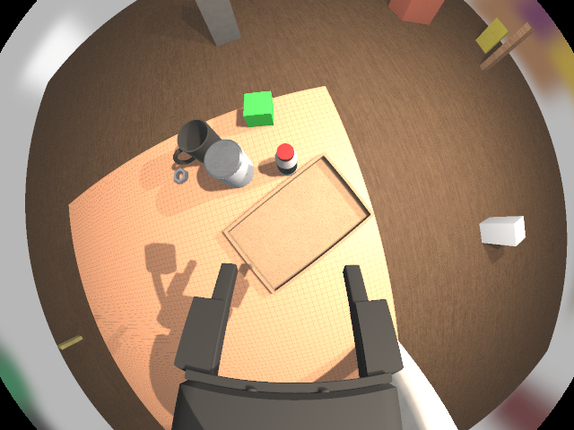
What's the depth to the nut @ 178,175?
44.2 centimetres
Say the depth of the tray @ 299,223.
43.2 centimetres
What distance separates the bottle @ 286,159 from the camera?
34.0 centimetres
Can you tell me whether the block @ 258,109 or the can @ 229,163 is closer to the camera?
the can
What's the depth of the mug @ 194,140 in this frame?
40.9 centimetres
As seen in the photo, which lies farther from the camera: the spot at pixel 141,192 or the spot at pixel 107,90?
the spot at pixel 107,90
